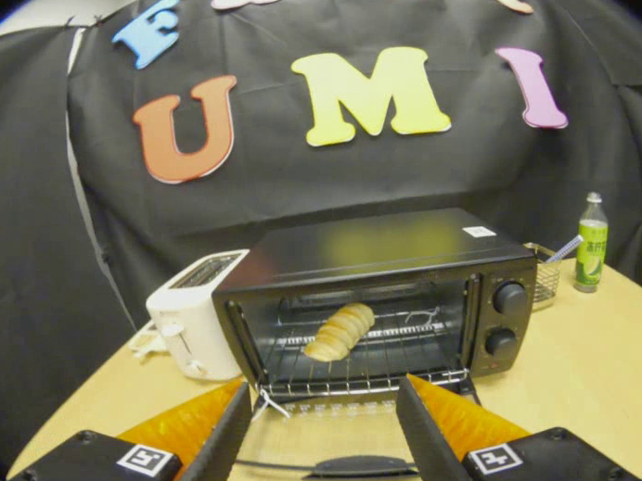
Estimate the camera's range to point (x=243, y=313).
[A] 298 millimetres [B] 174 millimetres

[A]

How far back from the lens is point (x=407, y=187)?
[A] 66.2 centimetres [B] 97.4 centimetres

[A]

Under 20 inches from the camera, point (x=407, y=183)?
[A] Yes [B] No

[B]

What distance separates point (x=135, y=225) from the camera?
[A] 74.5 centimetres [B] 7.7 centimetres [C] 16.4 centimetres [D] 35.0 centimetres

[A]

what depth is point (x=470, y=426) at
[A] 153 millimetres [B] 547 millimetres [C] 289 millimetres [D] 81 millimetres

[D]

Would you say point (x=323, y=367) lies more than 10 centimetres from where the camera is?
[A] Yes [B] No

[A]

